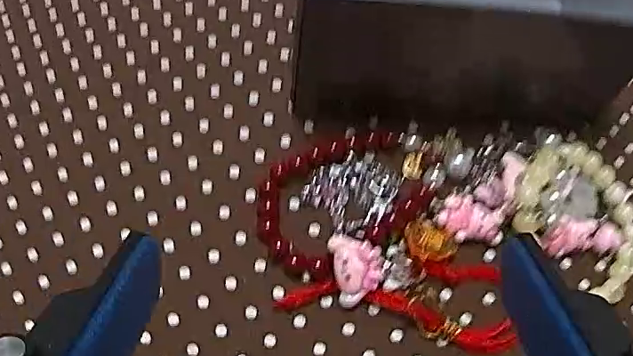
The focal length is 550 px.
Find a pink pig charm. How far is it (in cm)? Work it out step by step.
Position in the image: (357, 262)
Opposite edges: (353, 238), (364, 297)
Apparent span = √((364 - 353)² + (297 - 238)²) = 60 px
True span ≈ 2.0 cm
Distance = focal length · true span / apparent span = 550 · 2.0 / 60 = 18.3 cm
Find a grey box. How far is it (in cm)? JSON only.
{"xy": [491, 25], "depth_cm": 18.3}
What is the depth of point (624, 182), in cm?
22.1
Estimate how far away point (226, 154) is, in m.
0.209
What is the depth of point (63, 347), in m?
0.071
